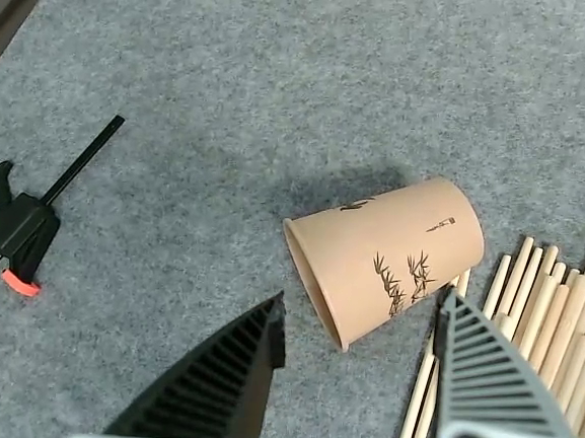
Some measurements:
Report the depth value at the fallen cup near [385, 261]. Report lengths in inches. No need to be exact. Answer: 8 in.
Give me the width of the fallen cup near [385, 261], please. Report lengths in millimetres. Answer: 58 mm.
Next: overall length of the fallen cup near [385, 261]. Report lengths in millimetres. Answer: 105 mm.
